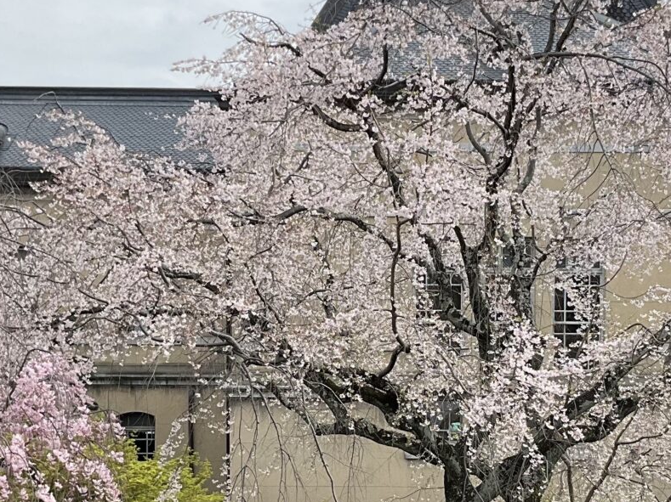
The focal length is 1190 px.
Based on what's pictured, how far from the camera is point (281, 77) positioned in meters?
12.5

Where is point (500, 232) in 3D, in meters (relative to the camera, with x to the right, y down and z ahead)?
(1.85, -0.21, 13.38)

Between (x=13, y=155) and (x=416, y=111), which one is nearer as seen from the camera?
(x=416, y=111)

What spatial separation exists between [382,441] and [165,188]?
4.48 m

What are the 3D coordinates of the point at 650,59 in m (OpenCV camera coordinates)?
(3.36, -2.02, 12.83)

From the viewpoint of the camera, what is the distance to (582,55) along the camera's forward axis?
11002mm

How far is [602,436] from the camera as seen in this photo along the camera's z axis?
13.2m

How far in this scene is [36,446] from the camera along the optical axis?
1593 centimetres

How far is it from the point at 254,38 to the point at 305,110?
2.89ft

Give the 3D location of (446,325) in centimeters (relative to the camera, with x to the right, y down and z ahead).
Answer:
(125, 84, 1331)

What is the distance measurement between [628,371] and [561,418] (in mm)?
1441

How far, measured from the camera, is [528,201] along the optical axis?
14.0m

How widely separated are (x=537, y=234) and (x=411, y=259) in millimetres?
2938

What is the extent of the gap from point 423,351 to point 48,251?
408cm

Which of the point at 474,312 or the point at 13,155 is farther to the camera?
the point at 13,155

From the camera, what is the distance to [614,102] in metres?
13.4

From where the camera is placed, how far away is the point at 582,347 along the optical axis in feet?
43.6

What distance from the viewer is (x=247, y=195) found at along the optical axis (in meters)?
13.1

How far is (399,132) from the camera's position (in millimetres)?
13119

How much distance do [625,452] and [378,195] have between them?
225 inches

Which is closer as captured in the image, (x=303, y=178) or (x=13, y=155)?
(x=303, y=178)
